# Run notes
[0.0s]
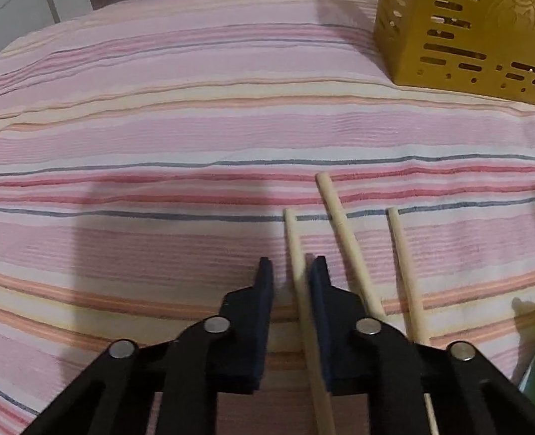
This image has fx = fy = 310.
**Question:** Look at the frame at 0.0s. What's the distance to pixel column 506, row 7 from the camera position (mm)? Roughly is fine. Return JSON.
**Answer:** {"answer_mm": 113}

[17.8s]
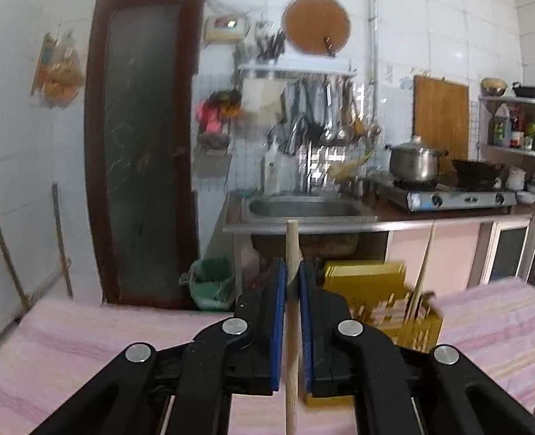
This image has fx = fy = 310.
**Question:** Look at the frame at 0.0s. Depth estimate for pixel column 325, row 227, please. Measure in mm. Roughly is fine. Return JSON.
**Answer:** {"answer_mm": 134}

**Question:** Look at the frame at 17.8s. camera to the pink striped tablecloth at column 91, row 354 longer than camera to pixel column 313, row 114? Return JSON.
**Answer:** {"answer": false}

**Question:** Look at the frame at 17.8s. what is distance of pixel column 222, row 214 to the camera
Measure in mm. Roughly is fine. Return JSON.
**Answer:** {"answer_mm": 1634}

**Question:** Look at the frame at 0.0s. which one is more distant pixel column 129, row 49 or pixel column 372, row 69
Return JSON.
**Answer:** {"answer": "pixel column 129, row 49"}

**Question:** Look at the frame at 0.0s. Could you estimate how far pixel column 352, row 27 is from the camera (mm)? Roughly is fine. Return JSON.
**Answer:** {"answer_mm": 214}

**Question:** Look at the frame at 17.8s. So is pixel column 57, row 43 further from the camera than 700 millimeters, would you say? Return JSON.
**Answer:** {"answer": true}

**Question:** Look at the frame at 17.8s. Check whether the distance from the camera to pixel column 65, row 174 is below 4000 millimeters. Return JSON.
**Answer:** {"answer": true}

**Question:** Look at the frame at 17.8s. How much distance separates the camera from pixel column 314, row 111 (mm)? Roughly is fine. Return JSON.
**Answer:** {"answer_mm": 1451}

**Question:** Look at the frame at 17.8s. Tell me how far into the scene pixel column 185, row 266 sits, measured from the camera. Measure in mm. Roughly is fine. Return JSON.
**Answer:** {"answer_mm": 1719}

